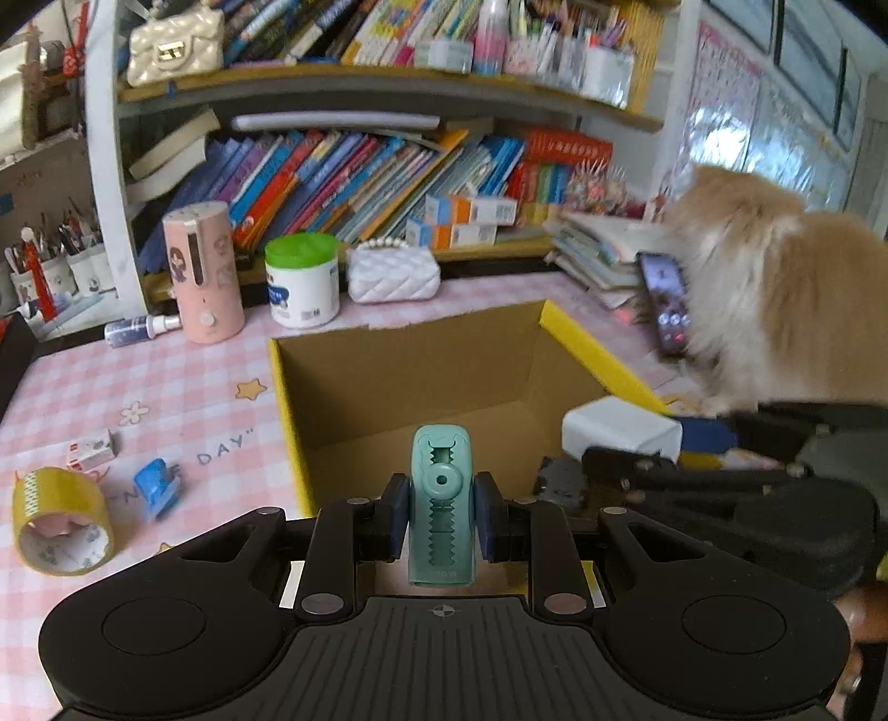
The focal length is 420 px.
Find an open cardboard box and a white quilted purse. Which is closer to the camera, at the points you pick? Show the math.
Open cardboard box: at (388, 382), depth ≈ 34.4 cm
White quilted purse: at (394, 274), depth ≈ 53.4 cm
Depths: 34.4 < 53.4
Closer: open cardboard box
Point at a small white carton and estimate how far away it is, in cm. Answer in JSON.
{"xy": [92, 451], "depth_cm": 28.8}
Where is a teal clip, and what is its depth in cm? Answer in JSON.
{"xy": [440, 502], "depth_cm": 12.4}
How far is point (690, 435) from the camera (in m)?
0.175
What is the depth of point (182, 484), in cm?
30.2
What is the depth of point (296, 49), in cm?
40.7
